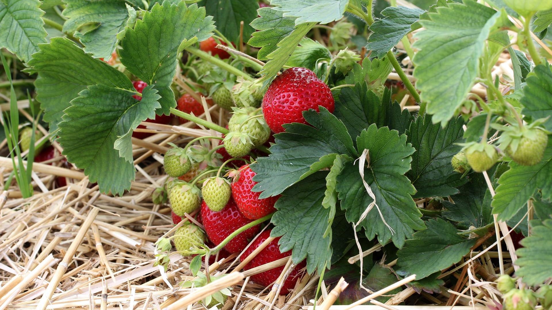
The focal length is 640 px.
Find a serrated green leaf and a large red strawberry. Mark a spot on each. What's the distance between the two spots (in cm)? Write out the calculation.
Serrated green leaf: pixel (382, 187), depth ~ 38.4 cm
Large red strawberry: pixel (295, 98), depth ~ 39.8 cm
Difference across the image ~ 7.5 cm
Depth difference = 39.8 - 38.4 = 1.4 cm
Total distance = sqrt(difference across the image**2 + depth difference**2) = sqrt(7.5**2 + 1.4**2) = 7.6 cm
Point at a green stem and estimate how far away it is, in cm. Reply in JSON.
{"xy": [218, 63], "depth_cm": 47.5}
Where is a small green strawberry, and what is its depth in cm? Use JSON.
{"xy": [481, 156], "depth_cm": 29.7}
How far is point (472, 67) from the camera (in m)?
0.30
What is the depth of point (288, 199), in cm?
40.1
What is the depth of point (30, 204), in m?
0.55
